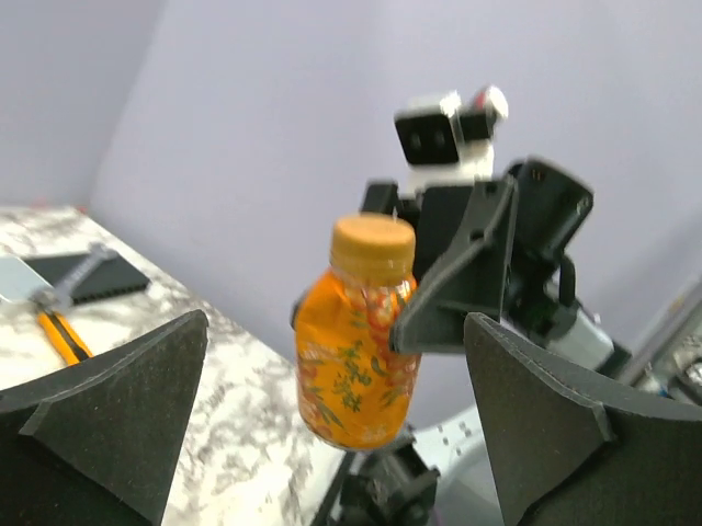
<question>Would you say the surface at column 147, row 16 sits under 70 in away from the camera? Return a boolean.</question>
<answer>true</answer>
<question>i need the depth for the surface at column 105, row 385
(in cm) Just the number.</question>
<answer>8.8</answer>
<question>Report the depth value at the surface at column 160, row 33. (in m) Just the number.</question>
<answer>0.814</answer>
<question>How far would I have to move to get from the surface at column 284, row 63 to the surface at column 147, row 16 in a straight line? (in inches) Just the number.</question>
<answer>10.9</answer>
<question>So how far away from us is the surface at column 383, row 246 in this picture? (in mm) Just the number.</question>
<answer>188</answer>
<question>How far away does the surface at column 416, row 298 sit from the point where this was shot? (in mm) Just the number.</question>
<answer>201</answer>
